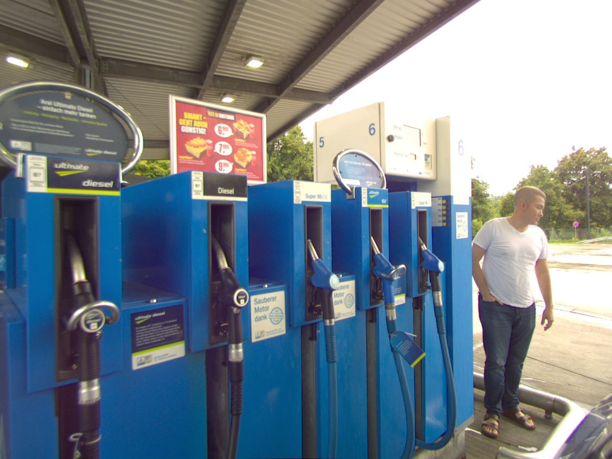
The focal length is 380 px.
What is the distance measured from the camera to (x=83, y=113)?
1.01 metres

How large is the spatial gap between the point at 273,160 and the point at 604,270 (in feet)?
53.2

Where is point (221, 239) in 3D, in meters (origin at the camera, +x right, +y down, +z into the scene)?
(-0.40, 0.04, 1.79)

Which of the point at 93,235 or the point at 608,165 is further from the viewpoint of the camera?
the point at 608,165

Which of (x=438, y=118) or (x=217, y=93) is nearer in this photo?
(x=217, y=93)

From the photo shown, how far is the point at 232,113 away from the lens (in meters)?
1.38

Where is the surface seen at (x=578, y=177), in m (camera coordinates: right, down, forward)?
(38.77, -7.09, 55.01)

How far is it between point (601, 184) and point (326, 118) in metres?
60.1

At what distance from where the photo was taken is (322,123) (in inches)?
87.4

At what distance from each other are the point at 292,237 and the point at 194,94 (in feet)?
2.78

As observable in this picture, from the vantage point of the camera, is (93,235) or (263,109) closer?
(93,235)

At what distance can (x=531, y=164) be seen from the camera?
2055 inches

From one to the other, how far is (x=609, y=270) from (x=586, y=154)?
150ft

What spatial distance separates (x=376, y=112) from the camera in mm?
1889

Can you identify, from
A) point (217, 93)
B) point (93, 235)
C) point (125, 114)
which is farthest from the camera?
point (93, 235)

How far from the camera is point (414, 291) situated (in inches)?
354

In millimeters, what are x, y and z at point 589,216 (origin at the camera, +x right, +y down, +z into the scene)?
(36528, -1666, 49924)

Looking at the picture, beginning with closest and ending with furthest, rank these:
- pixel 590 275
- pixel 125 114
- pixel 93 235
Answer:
pixel 125 114 < pixel 93 235 < pixel 590 275

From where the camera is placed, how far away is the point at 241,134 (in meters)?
1.49

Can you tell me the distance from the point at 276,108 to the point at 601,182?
60832 mm

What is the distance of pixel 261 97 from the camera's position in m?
1.62

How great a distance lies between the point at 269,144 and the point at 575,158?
62163 mm

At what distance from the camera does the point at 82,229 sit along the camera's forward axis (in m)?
1.24
